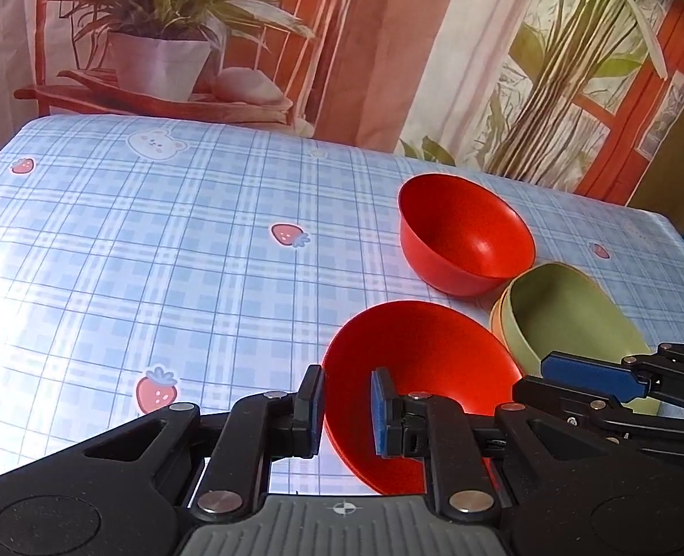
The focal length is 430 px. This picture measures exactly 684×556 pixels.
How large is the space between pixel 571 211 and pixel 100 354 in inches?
18.85

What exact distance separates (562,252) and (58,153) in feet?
1.565

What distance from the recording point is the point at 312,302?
271 mm

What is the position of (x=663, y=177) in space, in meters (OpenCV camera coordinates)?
(0.492, -0.152, 0.511)

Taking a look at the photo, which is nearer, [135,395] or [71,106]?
[135,395]

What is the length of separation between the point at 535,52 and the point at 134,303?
0.469 m

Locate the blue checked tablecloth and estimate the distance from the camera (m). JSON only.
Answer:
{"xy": [154, 255], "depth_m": 0.265}

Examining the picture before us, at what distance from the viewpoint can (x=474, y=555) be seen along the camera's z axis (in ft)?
0.156

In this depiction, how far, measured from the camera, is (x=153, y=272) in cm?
25.6

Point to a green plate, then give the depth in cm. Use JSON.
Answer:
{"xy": [565, 318], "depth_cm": 30.1}

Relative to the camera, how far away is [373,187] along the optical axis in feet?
1.224

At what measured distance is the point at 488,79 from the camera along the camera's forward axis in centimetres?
43.8

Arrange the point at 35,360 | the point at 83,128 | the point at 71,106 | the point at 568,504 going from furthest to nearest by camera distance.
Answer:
the point at 71,106 → the point at 83,128 → the point at 35,360 → the point at 568,504

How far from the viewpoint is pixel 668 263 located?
43.3 cm

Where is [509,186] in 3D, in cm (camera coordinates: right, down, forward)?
(18.6, -10.1, 44.8)

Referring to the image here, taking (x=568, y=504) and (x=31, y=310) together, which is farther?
(x=31, y=310)

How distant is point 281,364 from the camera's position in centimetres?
23.6

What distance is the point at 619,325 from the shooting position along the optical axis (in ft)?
0.927

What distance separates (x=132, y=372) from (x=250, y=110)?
1.200ft

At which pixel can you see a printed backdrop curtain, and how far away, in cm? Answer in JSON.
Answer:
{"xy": [354, 3], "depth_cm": 37.9}
